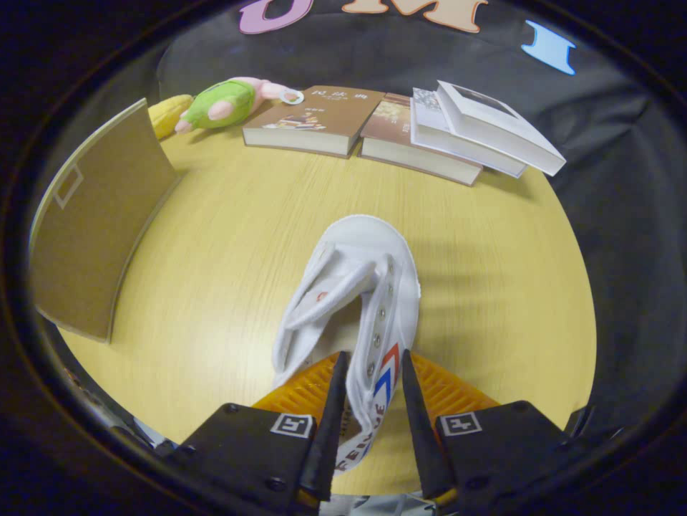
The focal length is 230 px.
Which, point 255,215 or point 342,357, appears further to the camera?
point 255,215

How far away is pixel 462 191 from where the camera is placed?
288mm

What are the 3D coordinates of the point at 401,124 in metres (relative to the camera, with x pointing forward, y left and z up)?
(0.300, -0.080, 0.238)

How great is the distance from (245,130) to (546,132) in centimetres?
78.1

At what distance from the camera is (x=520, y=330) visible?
188mm

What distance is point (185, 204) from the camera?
0.248 meters

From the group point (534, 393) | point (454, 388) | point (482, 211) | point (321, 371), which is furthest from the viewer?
point (482, 211)

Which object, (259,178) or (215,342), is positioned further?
(259,178)

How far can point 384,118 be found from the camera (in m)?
0.306

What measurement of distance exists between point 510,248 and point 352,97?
0.415 m

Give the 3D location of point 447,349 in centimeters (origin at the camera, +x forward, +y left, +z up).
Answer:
(18.1, -9.1, -9.4)

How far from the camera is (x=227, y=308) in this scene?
0.194m

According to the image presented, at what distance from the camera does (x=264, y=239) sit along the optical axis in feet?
0.759

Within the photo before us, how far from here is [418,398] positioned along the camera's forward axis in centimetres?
8.5

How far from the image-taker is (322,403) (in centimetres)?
8.6

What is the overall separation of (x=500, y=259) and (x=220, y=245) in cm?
31.5

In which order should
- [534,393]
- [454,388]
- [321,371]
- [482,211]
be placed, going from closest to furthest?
1. [454,388]
2. [321,371]
3. [534,393]
4. [482,211]

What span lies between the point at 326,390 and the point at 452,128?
0.337m

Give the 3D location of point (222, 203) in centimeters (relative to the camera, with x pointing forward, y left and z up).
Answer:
(25.2, 14.8, 7.5)

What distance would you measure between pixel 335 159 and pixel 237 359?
0.295 m

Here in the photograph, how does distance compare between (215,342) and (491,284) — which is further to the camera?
(491,284)

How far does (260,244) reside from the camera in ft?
0.750

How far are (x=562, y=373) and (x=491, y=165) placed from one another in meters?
0.338
